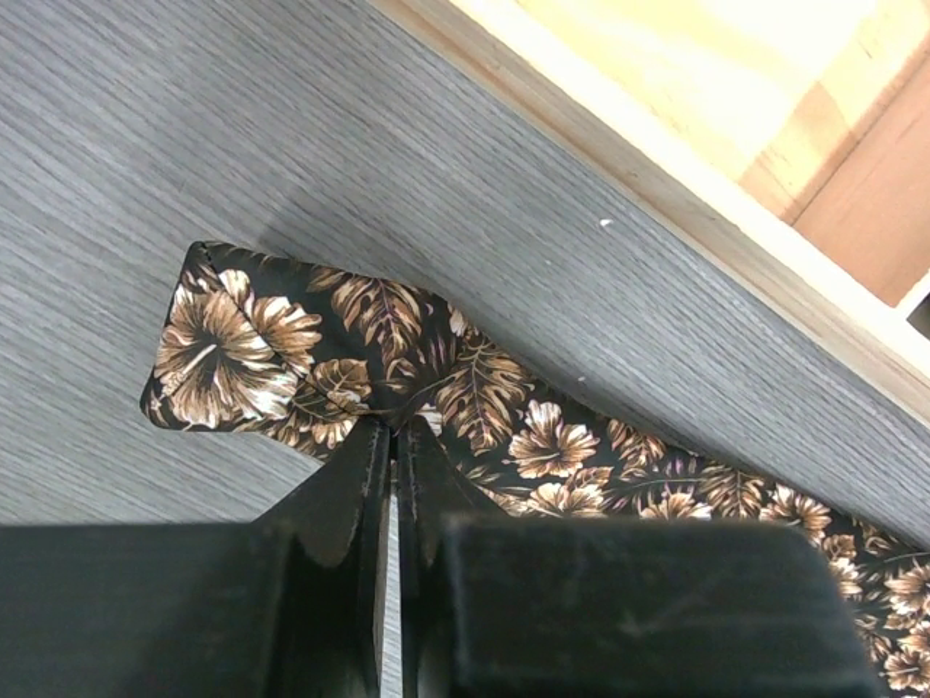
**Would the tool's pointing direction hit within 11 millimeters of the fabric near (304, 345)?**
No.

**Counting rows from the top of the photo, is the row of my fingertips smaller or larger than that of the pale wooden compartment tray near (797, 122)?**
Larger.

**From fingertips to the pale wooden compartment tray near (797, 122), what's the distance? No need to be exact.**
131 millimeters.

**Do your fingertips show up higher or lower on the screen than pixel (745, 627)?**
Higher.

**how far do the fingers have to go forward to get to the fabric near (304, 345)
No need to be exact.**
10 millimeters.

